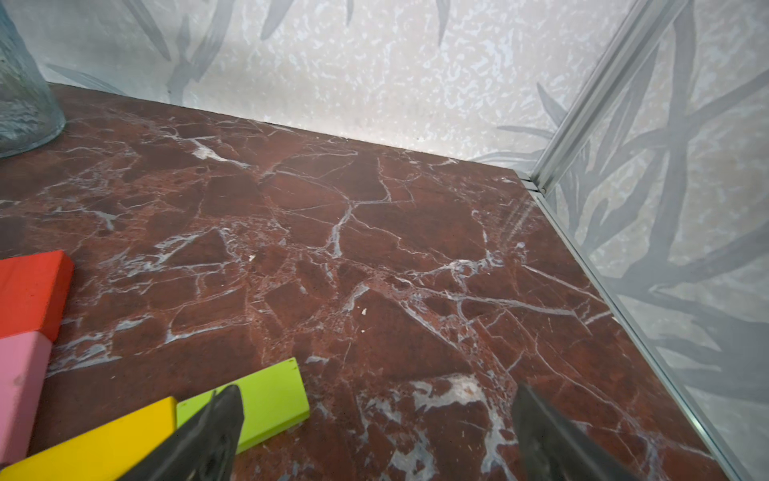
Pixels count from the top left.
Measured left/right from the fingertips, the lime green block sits 2.1 in left.
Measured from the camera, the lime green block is 5.8 in away.
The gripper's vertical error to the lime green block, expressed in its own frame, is 2.1 in down.
